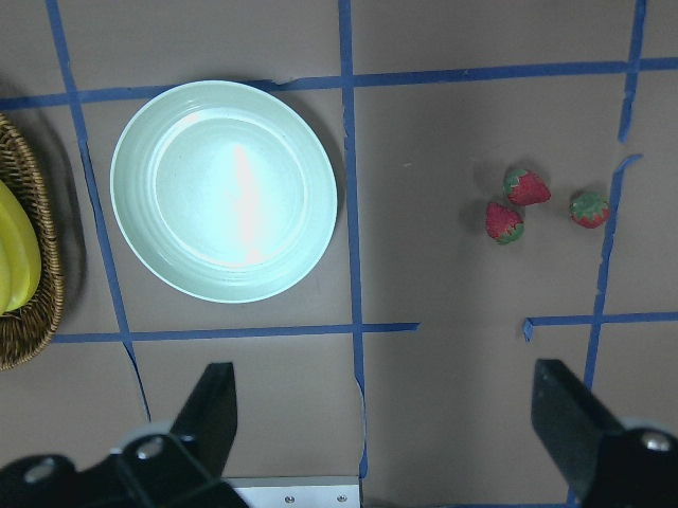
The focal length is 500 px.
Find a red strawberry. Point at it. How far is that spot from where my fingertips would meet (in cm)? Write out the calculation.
Where the fingertips would meet: pixel (383, 372), depth ≈ 15.9 cm
Red strawberry: pixel (504, 227), depth ≈ 43.2 cm
Ahead = object depth - fingertip depth = 43.2 - 15.9 = 27.3 cm
Right of the fingertips ≈ 12.5 cm
Down from the fingertips ≈ -6.0 cm
Distance = √(ahead² + right² + down²) = √(27.3² + 12.5² + (-6.0)²) = 30.6 cm
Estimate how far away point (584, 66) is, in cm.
41.1
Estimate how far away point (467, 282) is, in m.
0.481
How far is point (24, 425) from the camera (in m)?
0.549
